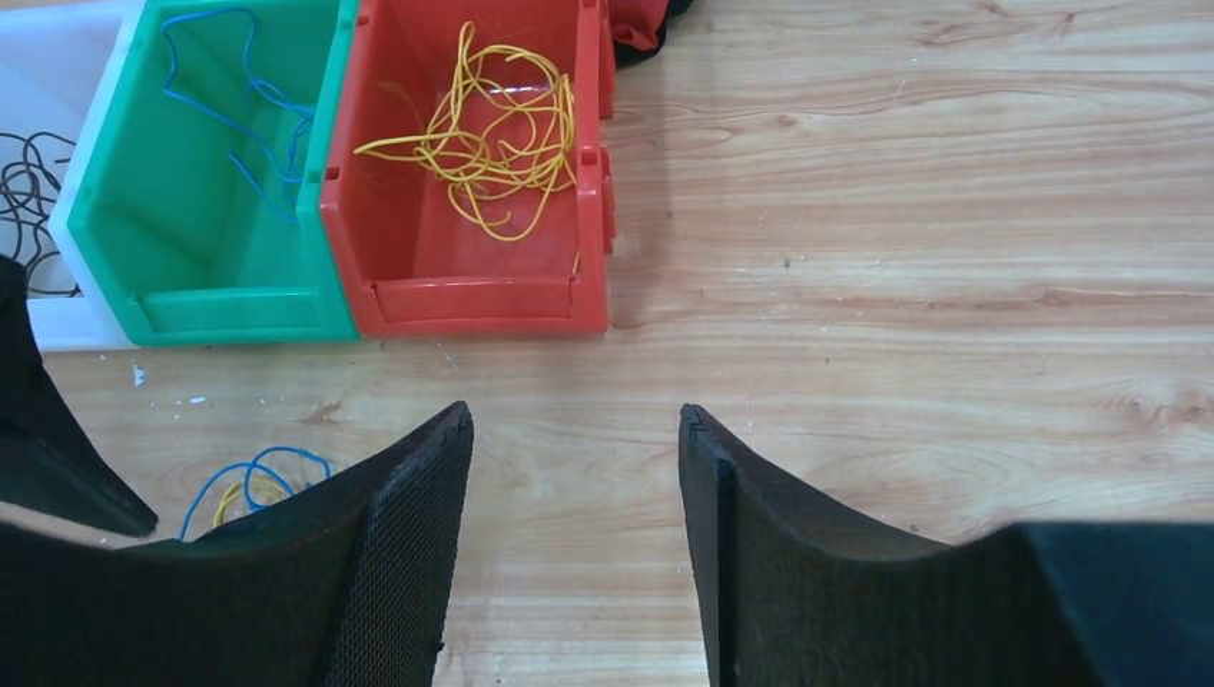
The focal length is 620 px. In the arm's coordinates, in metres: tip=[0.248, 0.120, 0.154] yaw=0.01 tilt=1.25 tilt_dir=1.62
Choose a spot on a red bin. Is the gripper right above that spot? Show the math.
Red bin: at (480, 294)
Where the gripper would land: (629, 500)
Gap right in the picture ≈ -0.063 m
Gap up in the picture ≈ 0.088 m
Picture right, in the arm's axes = (cos(yaw), sin(yaw)) = (cos(0.01), sin(0.01)) = (1.000, 0.010)
Picture up, in the arm's axes = (-sin(yaw), cos(yaw)) = (-0.010, 1.000)
Move = gap right × picture right + gap up × picture up = -0.063 × (1.000, 0.010) + 0.088 × (-0.010, 1.000) = (-0.064, 0.087) m
New position = tip + move = (0.248, 0.120) + (-0.064, 0.087) = (0.184, 0.207) m
Distance to move = √((-0.064)² + 0.087²) = 0.108 m
Lined up (within 0.02 m)? 0.108 ≥ 0.02, so no
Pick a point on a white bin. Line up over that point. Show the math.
White bin: at (57, 322)
Where the gripper would land: (629, 500)
Gap right in the picture ≈ -0.284 m
Gap up in the picture ≈ 0.086 m
Picture right, in the arm's axes = (cos(yaw), sin(yaw)) = (cos(0.01), sin(0.01)) = (1.000, 0.010)
Picture up, in the arm's axes = (-sin(yaw), cos(yaw)) = (-0.010, 1.000)
Move = gap right × picture right + gap up × picture up = -0.284 × (1.000, 0.010) + 0.086 × (-0.010, 1.000) = (-0.285, 0.083) m
New position = tip + move = (0.248, 0.120) + (-0.285, 0.083) = (-0.037, 0.203) m
Distance to move = √((-0.285)² + 0.083²) = 0.297 m
Lined up already (within 0.02 m)? 0.297 ≥ 0.02, so no
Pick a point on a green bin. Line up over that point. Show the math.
Green bin: at (215, 308)
Where the gripper would land: (629, 500)
Gap right in the picture ≈ -0.195 m
Gap up in the picture ≈ 0.087 m
Picture right, in the arm's axes = (cos(yaw), sin(yaw)) = (cos(0.01), sin(0.01)) = (1.000, 0.010)
Picture up, in the arm's axes = (-sin(yaw), cos(yaw)) = (-0.010, 1.000)
Move = gap right × picture right + gap up × picture up = -0.195 × (1.000, 0.010) + 0.087 × (-0.010, 1.000) = (-0.196, 0.085) m
New position = tip + move = (0.248, 0.120) + (-0.196, 0.085) = (0.052, 0.205) m
Distance to move = √((-0.196)² + 0.085²) = 0.214 m
Lined up already (within 0.02 m)? 0.214 ≥ 0.02, so no
